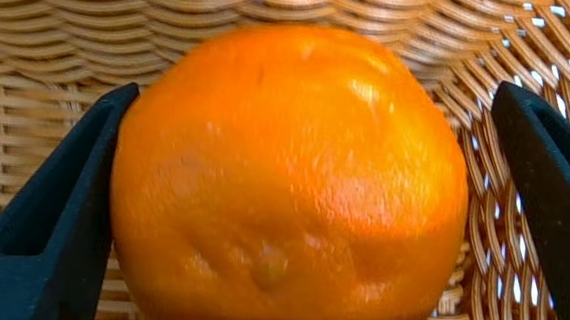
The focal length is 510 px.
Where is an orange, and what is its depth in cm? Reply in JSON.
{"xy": [289, 187], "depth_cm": 8.4}
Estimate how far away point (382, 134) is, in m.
0.089
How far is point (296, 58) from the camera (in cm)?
9.6
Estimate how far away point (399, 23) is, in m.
0.131
